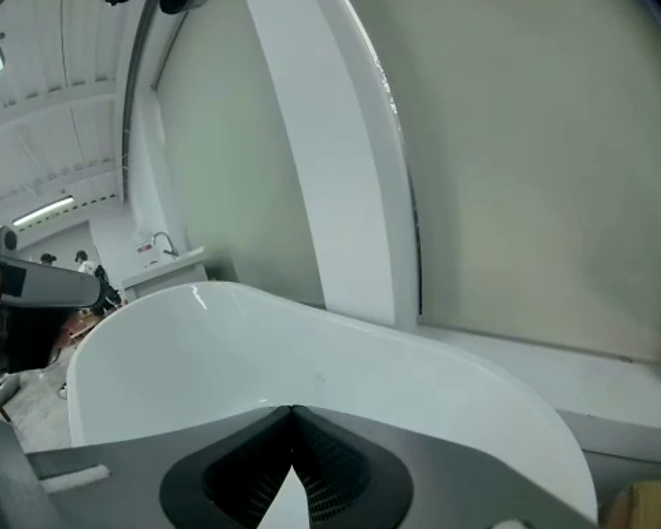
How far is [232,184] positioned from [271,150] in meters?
0.335

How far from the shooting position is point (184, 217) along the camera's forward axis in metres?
1.520

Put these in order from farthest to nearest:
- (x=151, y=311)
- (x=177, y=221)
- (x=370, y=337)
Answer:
(x=177, y=221) > (x=151, y=311) > (x=370, y=337)

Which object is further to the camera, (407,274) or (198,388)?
(198,388)

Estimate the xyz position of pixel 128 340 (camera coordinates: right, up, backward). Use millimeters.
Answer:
(-791, -272, -546)

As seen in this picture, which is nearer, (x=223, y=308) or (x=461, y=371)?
(x=461, y=371)

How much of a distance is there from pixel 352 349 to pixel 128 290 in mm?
1074

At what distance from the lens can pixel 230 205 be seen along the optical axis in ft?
3.373

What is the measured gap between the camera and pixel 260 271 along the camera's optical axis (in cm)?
102.6

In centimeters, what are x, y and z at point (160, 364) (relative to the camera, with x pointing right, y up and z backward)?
(-68.6, -39.1, -60.1)

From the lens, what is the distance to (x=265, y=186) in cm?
82.6

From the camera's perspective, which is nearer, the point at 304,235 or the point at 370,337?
the point at 370,337

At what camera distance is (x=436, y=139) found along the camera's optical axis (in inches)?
18.31

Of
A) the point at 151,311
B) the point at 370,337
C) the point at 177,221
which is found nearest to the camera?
the point at 370,337

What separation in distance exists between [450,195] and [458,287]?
9.12 inches

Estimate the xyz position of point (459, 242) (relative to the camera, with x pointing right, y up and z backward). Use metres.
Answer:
(0.323, 0.062, -0.501)

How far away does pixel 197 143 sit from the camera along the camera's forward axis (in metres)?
1.069

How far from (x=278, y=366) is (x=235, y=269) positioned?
741 millimetres

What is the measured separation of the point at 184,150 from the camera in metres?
1.199

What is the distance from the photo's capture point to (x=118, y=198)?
11.524 ft

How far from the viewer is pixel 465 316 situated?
52.7cm

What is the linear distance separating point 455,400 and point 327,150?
0.572 metres

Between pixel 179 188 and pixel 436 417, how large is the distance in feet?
6.753
